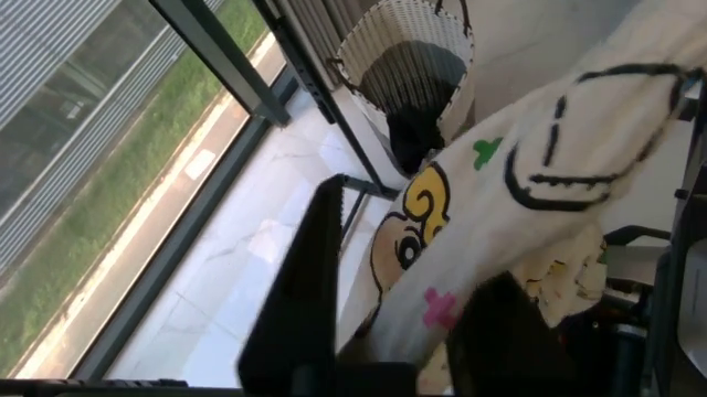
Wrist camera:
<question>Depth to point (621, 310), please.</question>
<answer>29.5 inches.</answer>
